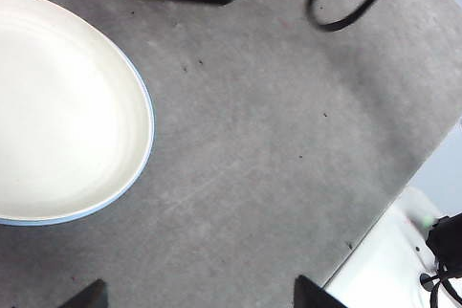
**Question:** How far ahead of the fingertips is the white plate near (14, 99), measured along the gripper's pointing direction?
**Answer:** That'd be 21.1cm.

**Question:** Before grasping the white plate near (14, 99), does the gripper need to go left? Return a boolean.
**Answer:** true

